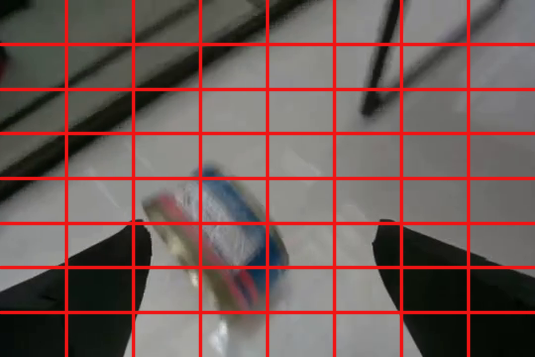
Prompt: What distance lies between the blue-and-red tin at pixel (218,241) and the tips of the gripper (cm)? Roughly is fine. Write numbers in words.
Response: Three centimetres.

